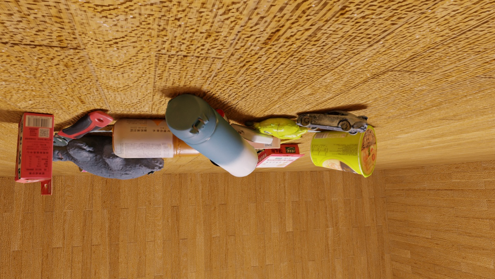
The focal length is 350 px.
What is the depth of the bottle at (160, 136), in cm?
62.7
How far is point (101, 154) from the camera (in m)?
0.711
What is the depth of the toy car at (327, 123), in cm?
60.7
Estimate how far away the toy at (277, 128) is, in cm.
66.3
